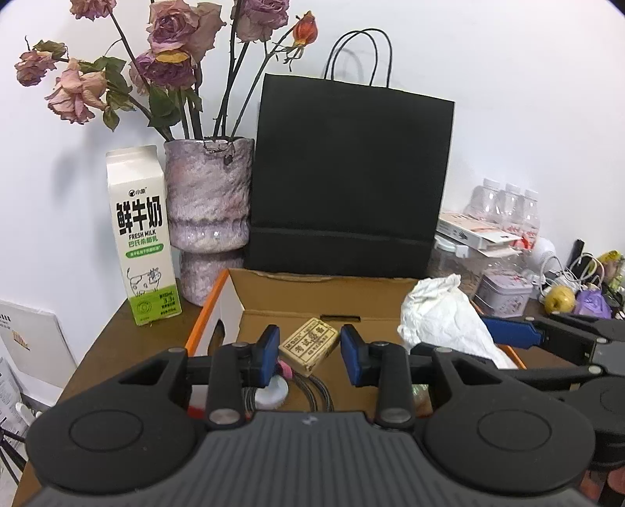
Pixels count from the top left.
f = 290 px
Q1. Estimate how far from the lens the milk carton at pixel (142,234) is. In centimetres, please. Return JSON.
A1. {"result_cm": 31.4}

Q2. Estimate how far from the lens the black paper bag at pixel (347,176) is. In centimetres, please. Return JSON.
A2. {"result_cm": 35.5}

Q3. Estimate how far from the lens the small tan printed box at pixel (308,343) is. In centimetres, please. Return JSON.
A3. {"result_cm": 14.8}

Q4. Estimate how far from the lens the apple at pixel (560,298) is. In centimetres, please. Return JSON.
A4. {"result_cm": 40.7}

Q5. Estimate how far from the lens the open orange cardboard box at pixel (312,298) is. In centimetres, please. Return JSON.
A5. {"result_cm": 40.2}

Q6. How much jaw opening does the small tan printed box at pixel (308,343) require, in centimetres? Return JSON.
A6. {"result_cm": 2.2}

